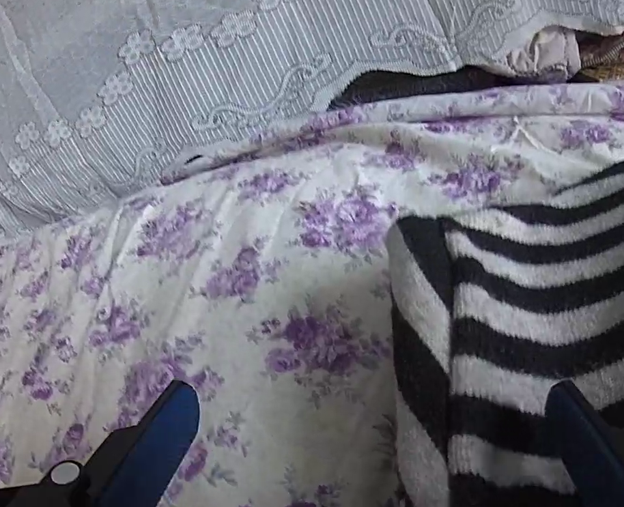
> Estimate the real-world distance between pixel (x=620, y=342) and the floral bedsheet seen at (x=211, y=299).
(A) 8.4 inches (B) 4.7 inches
A
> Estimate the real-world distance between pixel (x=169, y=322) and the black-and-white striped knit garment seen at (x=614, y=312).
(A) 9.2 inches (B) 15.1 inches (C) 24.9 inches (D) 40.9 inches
A
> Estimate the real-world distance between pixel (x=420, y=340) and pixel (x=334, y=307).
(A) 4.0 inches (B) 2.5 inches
A
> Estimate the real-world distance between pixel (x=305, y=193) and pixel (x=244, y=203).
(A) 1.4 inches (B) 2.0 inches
B
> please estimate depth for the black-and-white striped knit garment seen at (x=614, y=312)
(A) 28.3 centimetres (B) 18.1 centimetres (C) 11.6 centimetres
C
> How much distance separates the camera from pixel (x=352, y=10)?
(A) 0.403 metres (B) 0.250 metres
A
